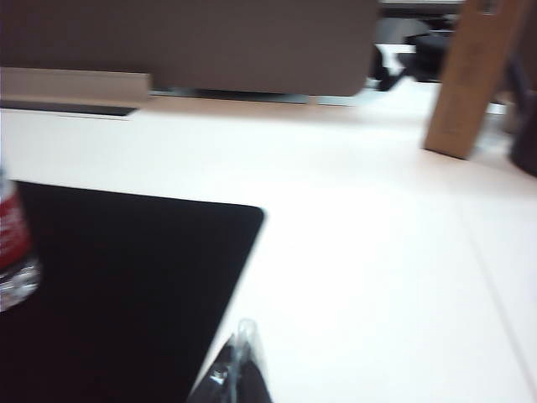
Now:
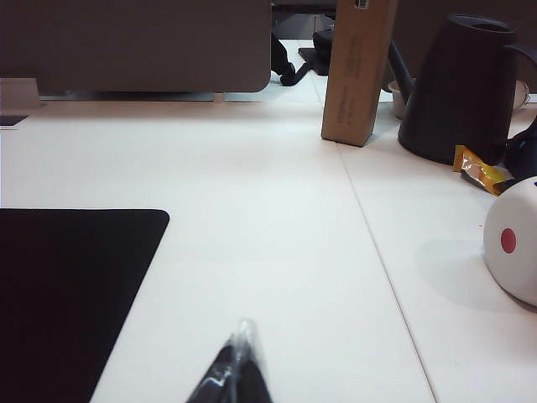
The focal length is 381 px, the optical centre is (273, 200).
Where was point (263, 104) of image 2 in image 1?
[356, 109]
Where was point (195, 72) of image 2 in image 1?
[293, 74]
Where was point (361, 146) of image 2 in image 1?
[465, 159]
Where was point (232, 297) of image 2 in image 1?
[328, 302]
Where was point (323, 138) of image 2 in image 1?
[424, 148]
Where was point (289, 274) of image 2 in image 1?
[388, 287]
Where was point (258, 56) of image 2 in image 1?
[358, 60]
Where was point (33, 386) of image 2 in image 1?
[144, 359]
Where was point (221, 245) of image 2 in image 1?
[316, 248]
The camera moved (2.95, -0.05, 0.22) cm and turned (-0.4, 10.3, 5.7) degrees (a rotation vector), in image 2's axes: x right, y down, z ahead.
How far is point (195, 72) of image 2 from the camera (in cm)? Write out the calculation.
Same point in image 1: (293, 74)
Lens distortion: small
With the camera's turn undone = (293, 74) rotated by (0.4, -10.3, -5.7) degrees = (211, 72)
Disparity in x = 211 - 195 = 16 px
Pixels from centre = 211 - 273 = -62 px
Depth = (focal length * move right - pixels from centre * move ahead) / disparity = (381 * 2.95 - (-62) * 0.22) / 16 = (1123.95 - (-13.64)) / 16 = 1137.59 / 16 = 71.1 cm
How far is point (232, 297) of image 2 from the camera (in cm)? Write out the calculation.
Same point in image 1: (328, 302)
Lens distortion: small
With the camera's turn undone = (328, 302) rotated by (0.4, -10.3, -5.7) degrees = (269, 295)
Disparity in x = 269 - 232 = 37 px
Pixels from centre = 269 - 273 = -4 px
Depth = (focal length * move right - pixels from centre * move ahead) / disparity = (381 * 2.95 - (-4) * 0.22) / 37 = (1123.95 - (-0.88)) / 37 = 1124.83 / 37 = 30.4 cm
